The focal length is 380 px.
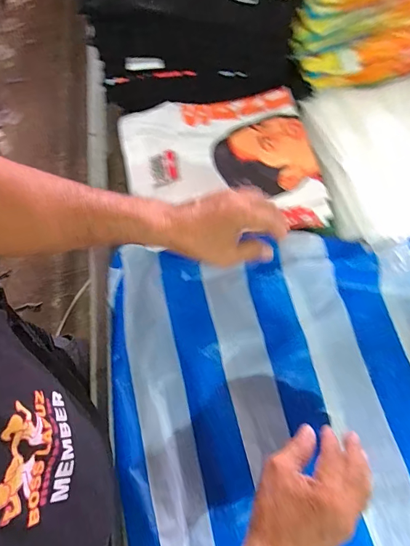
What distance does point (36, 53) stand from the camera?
5.445 feet

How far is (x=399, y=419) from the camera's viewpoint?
510mm

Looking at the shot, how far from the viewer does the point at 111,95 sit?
1.916ft

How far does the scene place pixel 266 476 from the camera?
38.6cm

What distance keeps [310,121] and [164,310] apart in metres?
0.375

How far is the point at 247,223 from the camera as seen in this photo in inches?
16.17

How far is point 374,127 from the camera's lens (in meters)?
0.628

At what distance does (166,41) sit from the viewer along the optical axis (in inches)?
20.36

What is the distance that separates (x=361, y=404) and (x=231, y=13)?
54.1 cm

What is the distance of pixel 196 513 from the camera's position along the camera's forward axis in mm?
450

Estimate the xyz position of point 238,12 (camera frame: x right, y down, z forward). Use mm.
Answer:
(45, -360, 509)

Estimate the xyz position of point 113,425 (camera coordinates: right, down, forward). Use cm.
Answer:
(-11.4, 18.7, 46.6)

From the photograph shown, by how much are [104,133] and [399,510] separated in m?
0.661

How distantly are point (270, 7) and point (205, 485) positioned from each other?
62.8 cm

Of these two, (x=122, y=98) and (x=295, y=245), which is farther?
(x=122, y=98)

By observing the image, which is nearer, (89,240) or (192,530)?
(89,240)

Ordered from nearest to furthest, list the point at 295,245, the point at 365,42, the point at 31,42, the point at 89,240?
1. the point at 89,240
2. the point at 295,245
3. the point at 365,42
4. the point at 31,42

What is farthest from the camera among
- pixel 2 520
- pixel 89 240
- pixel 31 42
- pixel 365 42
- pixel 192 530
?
pixel 31 42

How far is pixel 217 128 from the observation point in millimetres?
591

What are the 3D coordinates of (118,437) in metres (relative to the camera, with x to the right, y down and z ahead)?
(-0.106, 0.200, 0.461)

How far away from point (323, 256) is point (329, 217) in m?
0.076

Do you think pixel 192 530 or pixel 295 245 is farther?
pixel 295 245

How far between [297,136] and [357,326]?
0.292 metres
